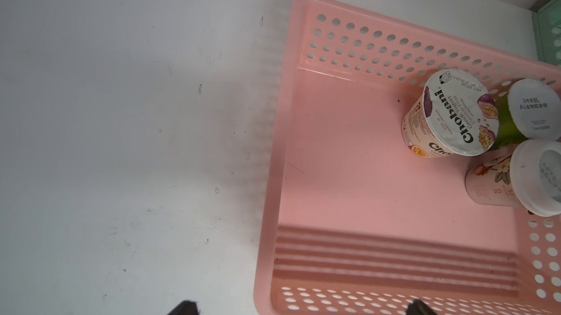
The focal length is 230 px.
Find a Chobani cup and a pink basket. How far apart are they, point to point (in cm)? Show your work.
Chobani cup: at (450, 122), depth ≈ 23.5 cm
Pink basket: at (378, 235), depth ≈ 25.7 cm
Difference in the image plane ≈ 13.4 cm
Depth difference = 25.7 - 23.5 = 2.2 cm
Straight-line distance = √(difference in the image plane² + depth difference²) = √(13.4² + 2.2²) = 13.6 cm
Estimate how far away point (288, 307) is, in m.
0.162
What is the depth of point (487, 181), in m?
0.258
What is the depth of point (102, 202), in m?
0.214
